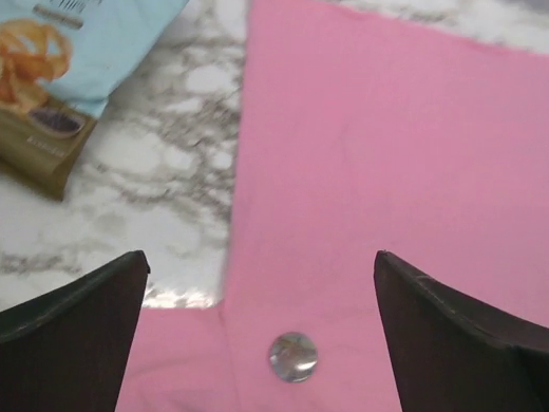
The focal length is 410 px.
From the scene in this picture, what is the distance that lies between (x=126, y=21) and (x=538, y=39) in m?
0.563

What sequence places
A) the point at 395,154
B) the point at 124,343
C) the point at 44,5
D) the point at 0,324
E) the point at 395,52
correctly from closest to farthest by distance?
the point at 0,324 → the point at 124,343 → the point at 44,5 → the point at 395,154 → the point at 395,52

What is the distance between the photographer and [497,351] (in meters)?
0.067

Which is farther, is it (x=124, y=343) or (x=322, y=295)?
(x=322, y=295)

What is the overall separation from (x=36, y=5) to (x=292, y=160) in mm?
294

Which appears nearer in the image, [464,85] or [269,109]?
[269,109]

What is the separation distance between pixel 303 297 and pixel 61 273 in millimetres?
223

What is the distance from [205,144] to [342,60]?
0.206 metres

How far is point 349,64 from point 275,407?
392 mm

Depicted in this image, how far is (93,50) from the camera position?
388 millimetres

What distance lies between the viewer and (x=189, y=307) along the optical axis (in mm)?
379

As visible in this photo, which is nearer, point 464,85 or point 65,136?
point 65,136

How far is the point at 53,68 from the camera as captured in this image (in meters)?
0.378

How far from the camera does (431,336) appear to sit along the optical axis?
3.80 inches

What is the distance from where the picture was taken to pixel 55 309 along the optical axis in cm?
9.2

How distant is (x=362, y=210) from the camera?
0.444 metres

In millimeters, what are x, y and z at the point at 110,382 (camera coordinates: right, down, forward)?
(-47, 51, 118)

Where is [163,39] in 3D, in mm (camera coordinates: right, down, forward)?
(-127, -189, 470)

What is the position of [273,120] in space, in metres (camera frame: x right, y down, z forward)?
(-0.001, -0.094, 0.461)

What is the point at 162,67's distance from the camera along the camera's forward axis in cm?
45.7

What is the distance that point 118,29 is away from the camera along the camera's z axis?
39.8 centimetres

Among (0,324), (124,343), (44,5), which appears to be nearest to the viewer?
(0,324)

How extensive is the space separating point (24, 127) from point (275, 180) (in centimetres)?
23.8
